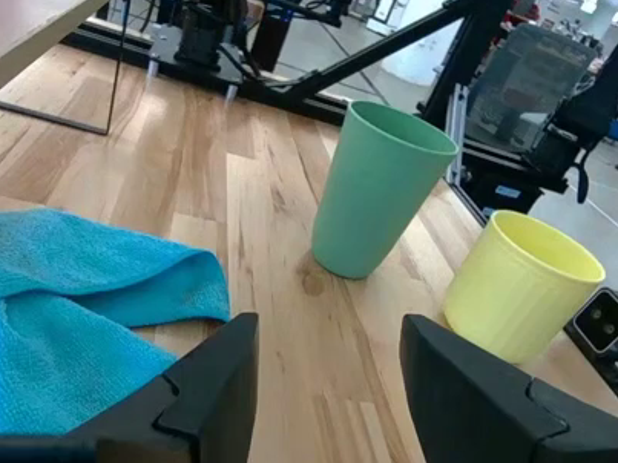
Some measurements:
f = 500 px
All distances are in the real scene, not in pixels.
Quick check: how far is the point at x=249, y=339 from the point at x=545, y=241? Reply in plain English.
About 0.360 m, straight-line.
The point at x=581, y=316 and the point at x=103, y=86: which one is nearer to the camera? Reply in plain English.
The point at x=581, y=316, I think.
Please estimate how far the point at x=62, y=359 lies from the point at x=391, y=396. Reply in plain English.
About 0.191 m.
